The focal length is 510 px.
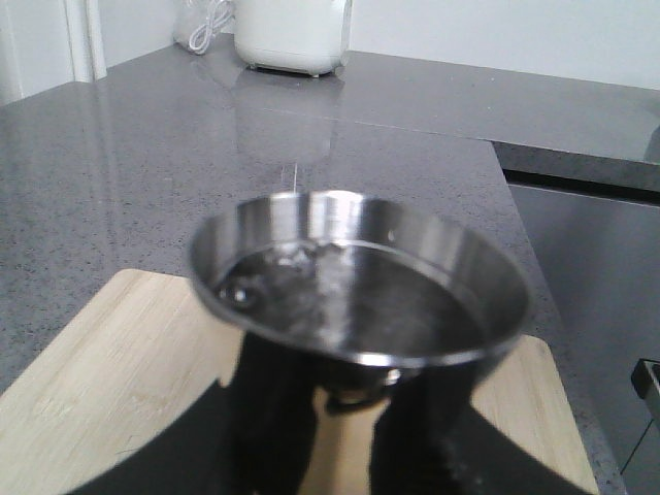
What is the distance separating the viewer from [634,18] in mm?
1140

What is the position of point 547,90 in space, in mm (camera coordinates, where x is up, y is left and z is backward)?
(289, -458, -1085)

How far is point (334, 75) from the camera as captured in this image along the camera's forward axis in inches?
39.15

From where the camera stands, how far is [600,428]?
0.925ft

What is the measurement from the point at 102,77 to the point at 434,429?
0.86 metres

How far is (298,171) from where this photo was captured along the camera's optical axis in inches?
21.99

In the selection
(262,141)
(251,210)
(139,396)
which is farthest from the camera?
(262,141)

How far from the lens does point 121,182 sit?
490mm

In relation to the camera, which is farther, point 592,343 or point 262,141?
point 592,343

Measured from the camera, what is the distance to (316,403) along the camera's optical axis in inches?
2.57

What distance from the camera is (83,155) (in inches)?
21.04

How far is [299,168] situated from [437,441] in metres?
0.50

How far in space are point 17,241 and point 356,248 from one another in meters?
0.35

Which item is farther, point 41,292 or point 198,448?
point 41,292

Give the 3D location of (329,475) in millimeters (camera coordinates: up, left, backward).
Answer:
(-37, 0, -76)

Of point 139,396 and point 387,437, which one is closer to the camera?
point 387,437

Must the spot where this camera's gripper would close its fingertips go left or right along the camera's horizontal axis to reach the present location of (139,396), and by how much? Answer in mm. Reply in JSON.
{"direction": "left", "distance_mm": 92}

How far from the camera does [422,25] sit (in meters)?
1.19

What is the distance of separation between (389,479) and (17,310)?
31.3 cm

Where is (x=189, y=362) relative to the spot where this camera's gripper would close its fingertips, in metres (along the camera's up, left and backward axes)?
(-0.039, 0.074, -0.154)

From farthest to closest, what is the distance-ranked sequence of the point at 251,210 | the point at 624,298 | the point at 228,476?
the point at 624,298, the point at 251,210, the point at 228,476

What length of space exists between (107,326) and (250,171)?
284 millimetres

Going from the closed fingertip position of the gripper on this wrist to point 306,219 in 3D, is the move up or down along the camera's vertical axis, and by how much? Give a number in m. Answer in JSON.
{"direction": "up", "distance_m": 0.035}

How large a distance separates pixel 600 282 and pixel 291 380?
34.01 inches

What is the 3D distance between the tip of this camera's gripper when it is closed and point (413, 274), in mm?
29

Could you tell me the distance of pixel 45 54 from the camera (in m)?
0.71

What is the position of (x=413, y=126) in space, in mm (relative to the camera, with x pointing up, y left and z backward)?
(149, -122, -754)
